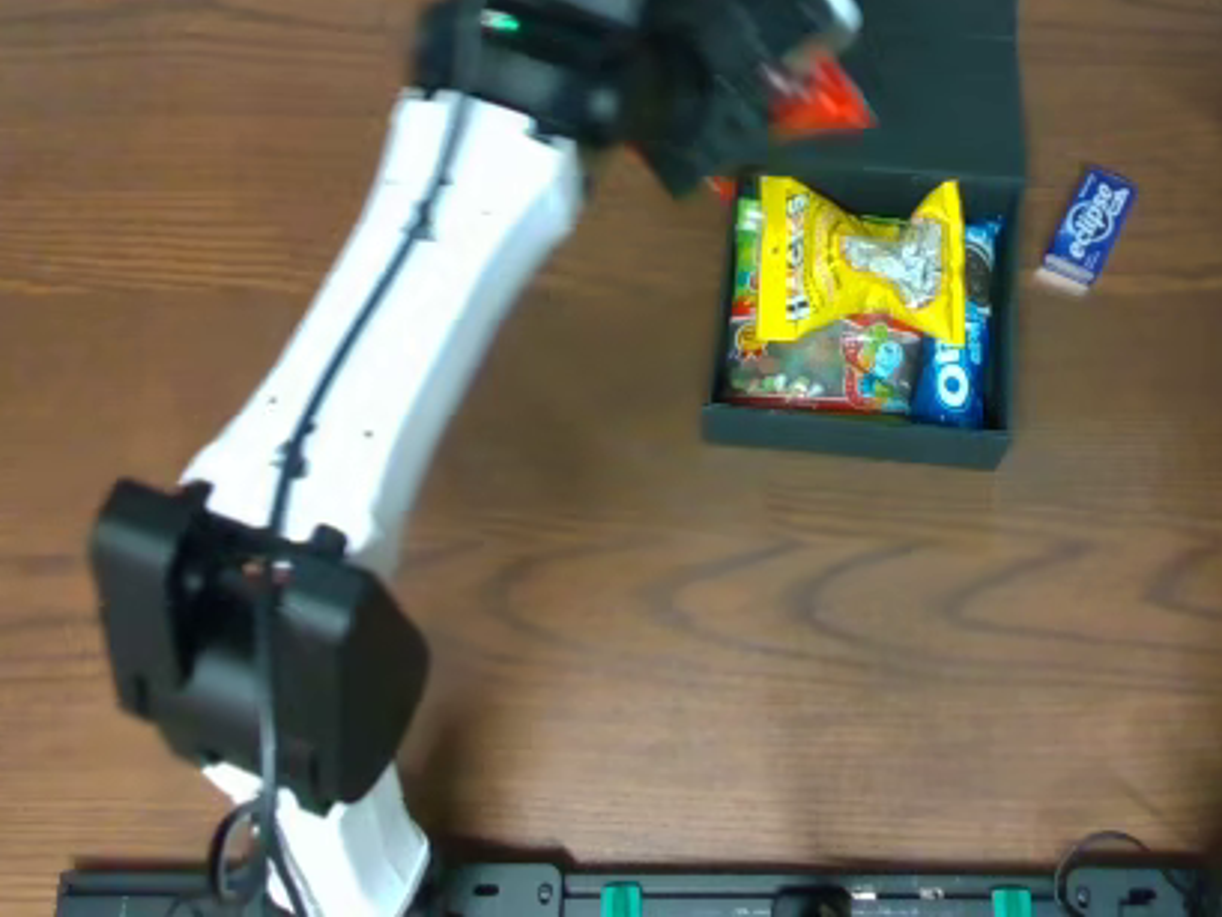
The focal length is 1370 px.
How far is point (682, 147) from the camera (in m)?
0.695
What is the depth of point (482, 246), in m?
0.488
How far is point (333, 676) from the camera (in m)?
0.434
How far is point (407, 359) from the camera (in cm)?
46.7
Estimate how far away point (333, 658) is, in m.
0.428
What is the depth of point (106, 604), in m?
0.451
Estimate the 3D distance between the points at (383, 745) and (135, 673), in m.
0.090
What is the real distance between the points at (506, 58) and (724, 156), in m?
0.187
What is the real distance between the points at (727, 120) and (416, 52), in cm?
18.7
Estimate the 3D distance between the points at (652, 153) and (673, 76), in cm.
7.4
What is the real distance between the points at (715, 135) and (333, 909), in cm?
41.4
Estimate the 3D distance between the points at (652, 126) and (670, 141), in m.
0.055
